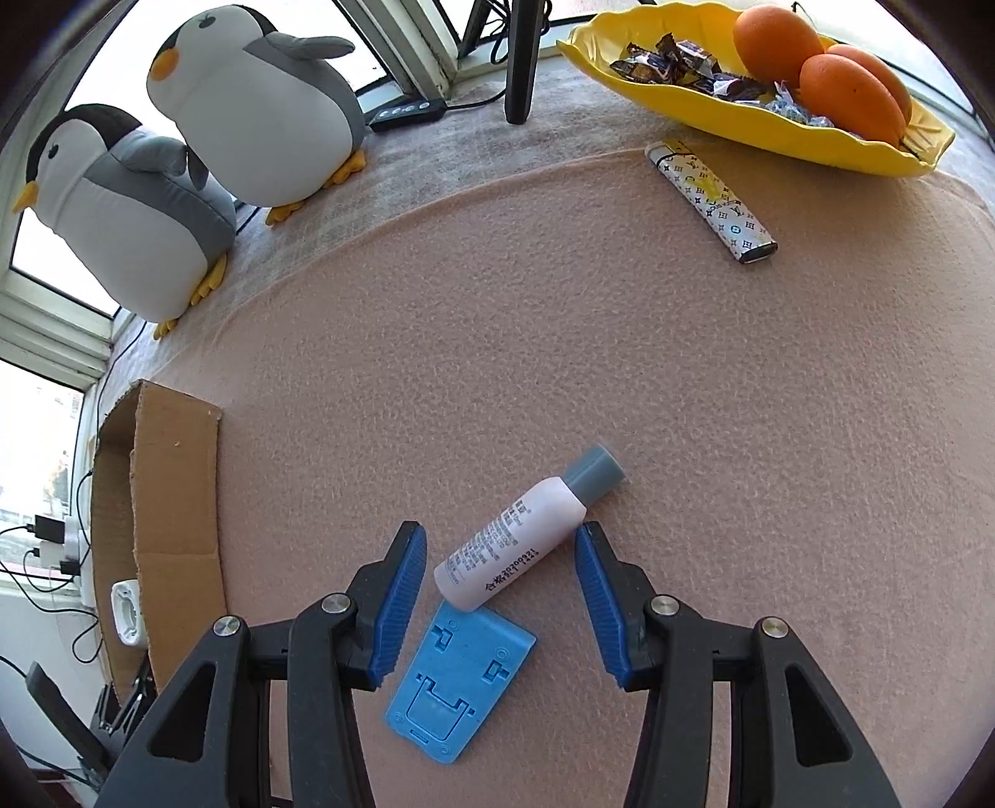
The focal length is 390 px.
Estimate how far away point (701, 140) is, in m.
0.145
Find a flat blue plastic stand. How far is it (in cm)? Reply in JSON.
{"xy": [461, 690], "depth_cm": 12.1}
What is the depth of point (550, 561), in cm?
12.9
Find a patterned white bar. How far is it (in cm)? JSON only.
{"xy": [712, 202], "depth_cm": 12.6}
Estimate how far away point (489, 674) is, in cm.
11.9
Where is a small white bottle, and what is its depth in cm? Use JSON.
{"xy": [517, 541], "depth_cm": 11.6}
